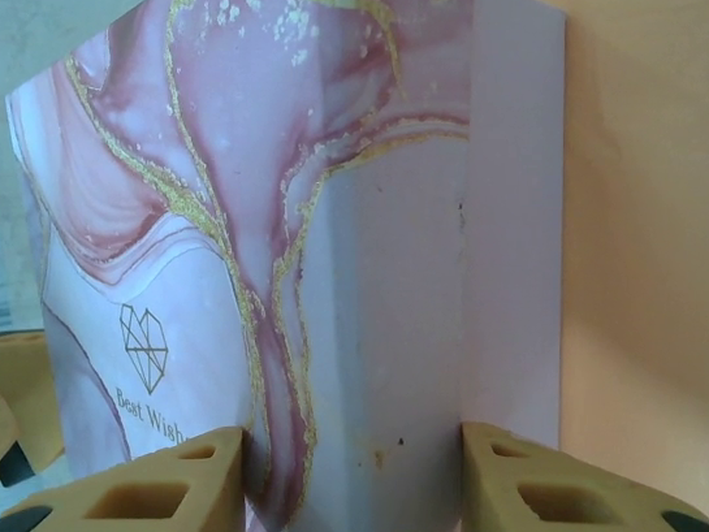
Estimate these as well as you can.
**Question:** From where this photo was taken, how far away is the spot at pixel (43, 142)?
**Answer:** It's roughly 131 mm from the lens.

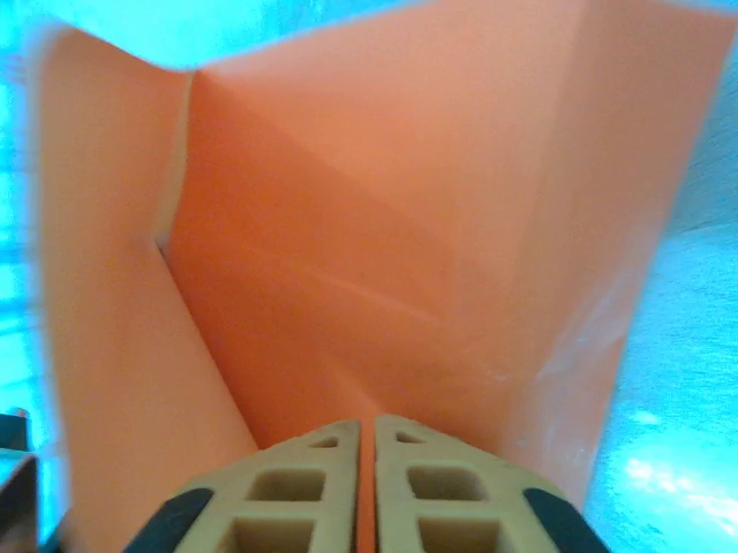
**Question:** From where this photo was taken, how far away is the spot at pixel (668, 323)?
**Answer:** It's roughly 122 mm from the lens.

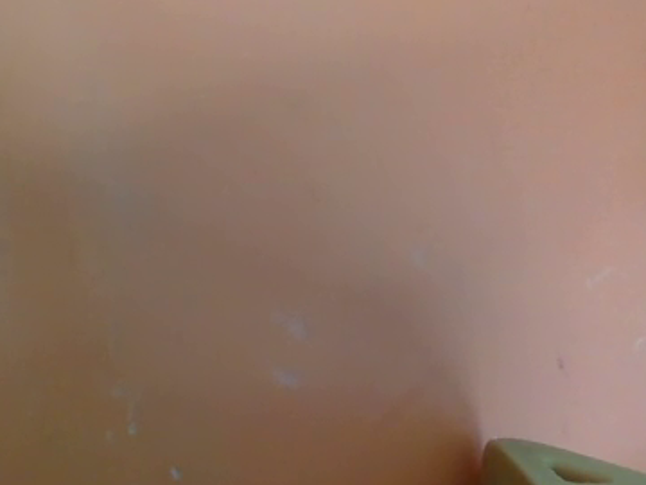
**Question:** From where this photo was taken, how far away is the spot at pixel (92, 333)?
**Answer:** It's roughly 67 mm from the lens.

